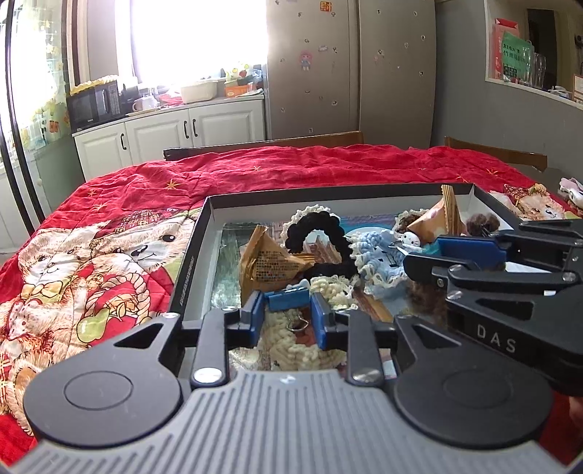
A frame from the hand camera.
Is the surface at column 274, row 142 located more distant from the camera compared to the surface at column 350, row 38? No
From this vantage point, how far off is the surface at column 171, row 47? About 61.5 inches
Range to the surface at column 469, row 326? About 3.4 inches
